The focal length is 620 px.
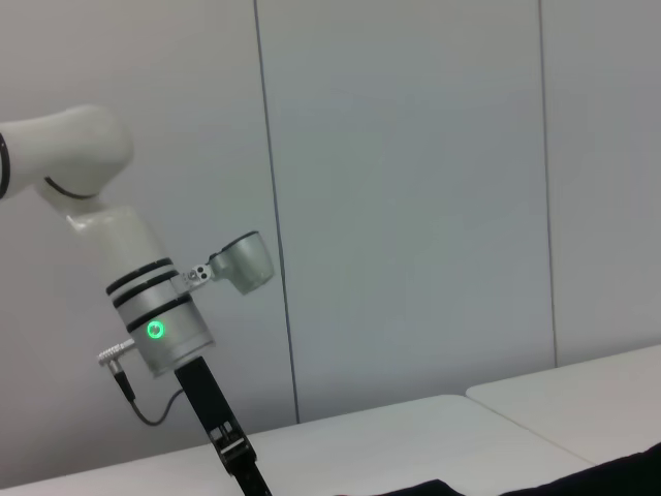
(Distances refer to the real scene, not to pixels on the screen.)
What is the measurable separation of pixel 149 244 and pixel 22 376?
0.379 metres

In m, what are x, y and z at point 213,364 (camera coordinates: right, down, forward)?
(-0.159, 0.147, 0.811)

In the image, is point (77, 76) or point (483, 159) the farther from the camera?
point (483, 159)

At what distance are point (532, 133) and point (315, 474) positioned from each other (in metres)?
0.544

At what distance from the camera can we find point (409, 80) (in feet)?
2.704

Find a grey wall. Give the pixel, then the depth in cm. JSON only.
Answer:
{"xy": [413, 185], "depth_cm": 84.4}

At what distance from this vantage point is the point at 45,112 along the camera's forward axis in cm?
73.1

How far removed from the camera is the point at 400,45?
2.676ft

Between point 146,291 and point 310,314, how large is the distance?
0.384 meters

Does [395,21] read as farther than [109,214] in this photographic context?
Yes

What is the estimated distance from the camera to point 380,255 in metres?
0.846

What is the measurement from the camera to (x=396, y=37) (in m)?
0.813

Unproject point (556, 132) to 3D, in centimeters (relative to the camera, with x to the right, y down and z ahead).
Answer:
(30.7, -16.5, 88.2)

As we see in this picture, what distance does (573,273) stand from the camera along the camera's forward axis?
0.918 m

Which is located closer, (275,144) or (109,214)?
(109,214)

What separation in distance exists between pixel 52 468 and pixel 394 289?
48.2 centimetres

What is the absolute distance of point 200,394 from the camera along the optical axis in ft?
1.547

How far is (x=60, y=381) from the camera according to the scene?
762 mm
